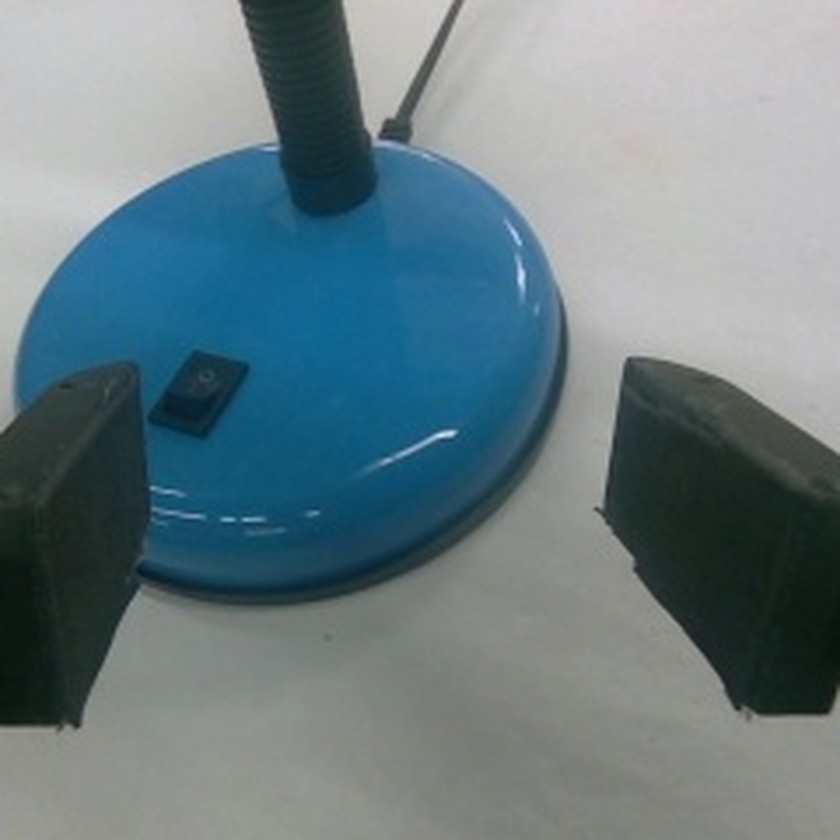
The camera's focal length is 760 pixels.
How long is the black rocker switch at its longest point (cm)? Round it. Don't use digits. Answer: two centimetres
